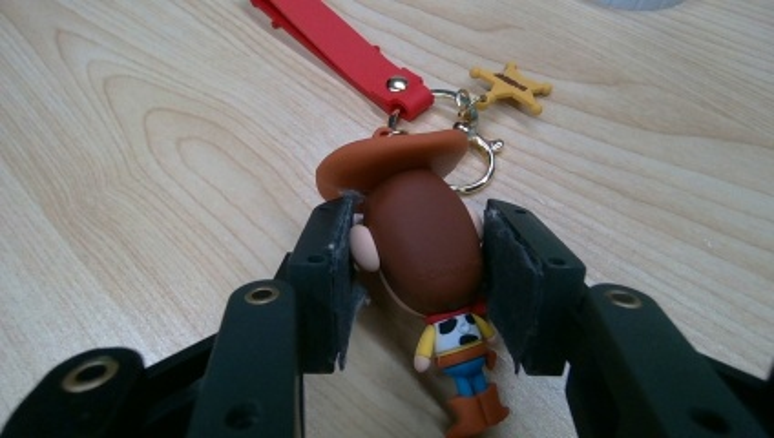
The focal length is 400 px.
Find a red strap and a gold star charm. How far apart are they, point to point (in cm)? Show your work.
Red strap: at (345, 59), depth: about 14.8 cm
Gold star charm: at (513, 86), depth: about 13.9 cm
Gap in the image plane: about 6.1 cm
Depth gap = 14.8 - 13.9 = 0.9 cm
Distance = sqrt(gap in the image plane^2 + depth gap^2) = sqrt(6.1^2 + 0.9^2) = 6.2 cm
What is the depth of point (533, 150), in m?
0.132
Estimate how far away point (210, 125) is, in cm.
14.2
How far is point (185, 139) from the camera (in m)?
0.139
